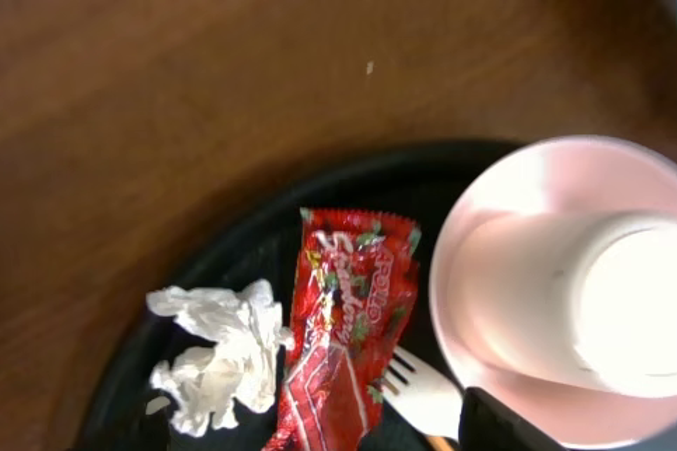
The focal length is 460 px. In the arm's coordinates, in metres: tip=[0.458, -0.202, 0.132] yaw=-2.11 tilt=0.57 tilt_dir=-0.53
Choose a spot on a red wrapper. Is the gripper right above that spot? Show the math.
Red wrapper: at (338, 349)
Going straight down, the gripper lands at: (317, 354)
Gap right in the image ≈ 0.010 m
Gap up in the image ≈ 0.003 m
Image right, in the arm's axes = (cos(yaw), sin(yaw)) = (cos(-2.11), sin(-2.11)) = (-0.513, -0.858)
Image up, in the arm's axes = (-sin(yaw), cos(yaw)) = (0.858, -0.513)
Move = gap right · image right + gap up · image up = 0.010 · (-0.513, -0.858) + 0.003 · (0.858, -0.513) = (-0.003, -0.010) m
New position = tip + move = (0.458, -0.202) + (-0.003, -0.010) = (0.455, -0.212) m
Length of the move = √((-0.003)² + (-0.010)²) = 0.010 m
Lined up (within 0.02 m)? 0.010 < 0.02, so yes
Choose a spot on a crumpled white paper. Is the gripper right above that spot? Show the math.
Crumpled white paper: at (216, 356)
Going straight down, the gripper lands at: (317, 354)
Gap right in the image ≈ -0.045 m
Gap up in the image ≈ 0.000 m
Image right, in the arm's axes = (cos(yaw), sin(yaw)) = (cos(-2.11), sin(-2.11)) = (-0.513, -0.858)
Image up, in the arm's axes = (-sin(yaw), cos(yaw)) = (0.858, -0.513)
Move = gap right · image right + gap up · image up = -0.045 · (-0.513, -0.858) + 0.000 · (0.858, -0.513) = (0.023, 0.039) m
New position = tip + move = (0.458, -0.202) + (0.023, 0.039) = (0.481, -0.163) m
Length of the move = √(0.023² + 0.039²) = 0.045 m
Lined up (within 0.02 m)? 0.045 ≥ 0.02, so no
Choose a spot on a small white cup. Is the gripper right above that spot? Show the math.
Small white cup: at (624, 303)
Going straight down, the gripper lands at: (317, 354)
Gap right in the image ≈ 0.101 m
Gap up in the image ≈ 0.026 m
Image right, in the arm's axes = (cos(yaw), sin(yaw)) = (cos(-2.11), sin(-2.11)) = (-0.513, -0.858)
Image up, in the arm's axes = (-sin(yaw), cos(yaw)) = (0.858, -0.513)
Move = gap right · image right + gap up · image up = 0.101 · (-0.513, -0.858) + 0.026 · (0.858, -0.513) = (-0.030, -0.100) m
New position = tip + move = (0.458, -0.202) + (-0.030, -0.100) = (0.428, -0.302) m
Length of the move = √((-0.030)² + (-0.100)²) = 0.104 m
Lined up (within 0.02 m)? 0.104 ≥ 0.02, so no
